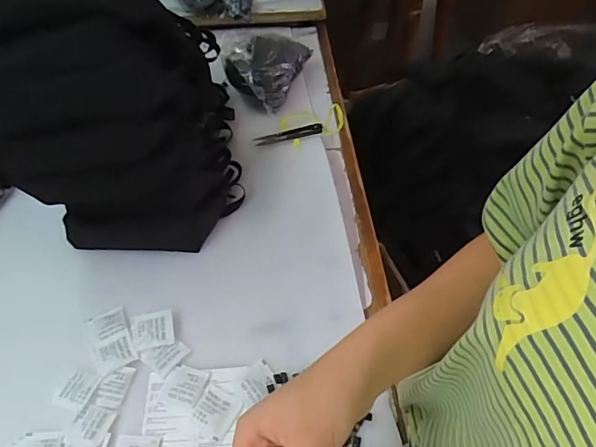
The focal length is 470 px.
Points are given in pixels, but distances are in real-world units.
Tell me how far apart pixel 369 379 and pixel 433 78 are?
837mm

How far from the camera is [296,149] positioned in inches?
25.88

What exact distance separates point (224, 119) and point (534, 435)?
0.57 metres

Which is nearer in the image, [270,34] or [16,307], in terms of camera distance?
[16,307]

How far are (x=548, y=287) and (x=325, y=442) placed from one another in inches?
5.65

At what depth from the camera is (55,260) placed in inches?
22.21

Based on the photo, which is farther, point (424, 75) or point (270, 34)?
point (424, 75)

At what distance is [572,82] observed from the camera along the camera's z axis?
1003 mm

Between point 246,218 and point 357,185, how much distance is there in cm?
16.5

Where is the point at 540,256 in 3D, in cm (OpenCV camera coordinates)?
(13.0, 1.8, 25.1)

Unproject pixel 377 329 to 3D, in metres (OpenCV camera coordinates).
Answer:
(0.054, 0.072, 0.318)

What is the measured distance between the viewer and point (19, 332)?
0.51 meters

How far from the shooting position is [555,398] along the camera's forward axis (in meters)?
0.22

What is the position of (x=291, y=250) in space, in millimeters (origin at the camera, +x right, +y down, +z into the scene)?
(-8, 33, 565)

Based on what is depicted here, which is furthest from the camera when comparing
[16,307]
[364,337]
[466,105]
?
[466,105]

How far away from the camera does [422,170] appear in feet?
3.18

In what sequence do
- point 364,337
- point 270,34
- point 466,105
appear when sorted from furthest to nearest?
point 466,105
point 270,34
point 364,337

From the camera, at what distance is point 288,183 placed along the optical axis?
621 mm

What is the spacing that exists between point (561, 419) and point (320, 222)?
40.0 centimetres

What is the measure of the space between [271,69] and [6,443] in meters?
0.57

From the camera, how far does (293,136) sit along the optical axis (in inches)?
26.25

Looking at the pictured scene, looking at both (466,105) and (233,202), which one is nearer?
(233,202)

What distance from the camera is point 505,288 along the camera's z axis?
0.843 feet
